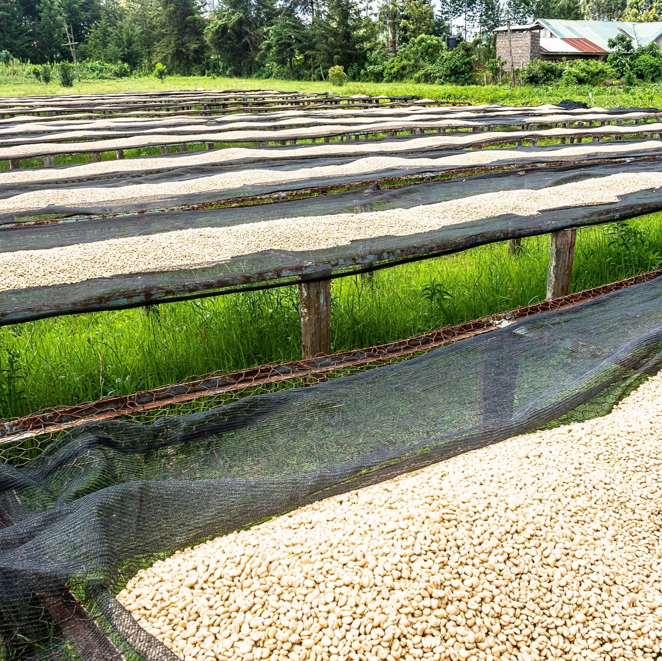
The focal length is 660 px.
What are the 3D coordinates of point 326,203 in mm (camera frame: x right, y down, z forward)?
(-31, -866, 4511)

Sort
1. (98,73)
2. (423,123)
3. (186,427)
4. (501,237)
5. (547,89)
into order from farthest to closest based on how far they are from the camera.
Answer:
(98,73) → (547,89) → (423,123) → (501,237) → (186,427)

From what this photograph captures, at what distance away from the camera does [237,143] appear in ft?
30.3

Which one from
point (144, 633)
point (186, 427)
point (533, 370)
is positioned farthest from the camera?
point (533, 370)

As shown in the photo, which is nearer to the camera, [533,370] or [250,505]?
[250,505]

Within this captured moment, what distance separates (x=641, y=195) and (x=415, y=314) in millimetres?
1783

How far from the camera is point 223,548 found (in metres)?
1.62

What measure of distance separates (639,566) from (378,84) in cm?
2744

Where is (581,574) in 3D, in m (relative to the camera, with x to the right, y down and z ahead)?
(0.57, 0.56, 1.49)

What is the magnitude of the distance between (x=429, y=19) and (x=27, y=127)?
93.3 ft

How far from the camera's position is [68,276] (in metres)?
2.84

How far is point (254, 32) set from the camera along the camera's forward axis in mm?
36680

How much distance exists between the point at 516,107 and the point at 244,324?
1327 centimetres

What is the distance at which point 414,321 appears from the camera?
140 inches

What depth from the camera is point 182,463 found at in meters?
1.98

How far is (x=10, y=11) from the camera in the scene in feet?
123

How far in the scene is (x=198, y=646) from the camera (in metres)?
1.38

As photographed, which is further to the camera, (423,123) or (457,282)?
(423,123)

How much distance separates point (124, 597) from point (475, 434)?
3.57 ft

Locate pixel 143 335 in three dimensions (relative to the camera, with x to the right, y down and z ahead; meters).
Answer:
(-0.94, 0.02, 3.40)

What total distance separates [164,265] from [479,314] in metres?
1.80

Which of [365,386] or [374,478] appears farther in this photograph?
[365,386]

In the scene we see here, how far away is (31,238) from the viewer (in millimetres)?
3678
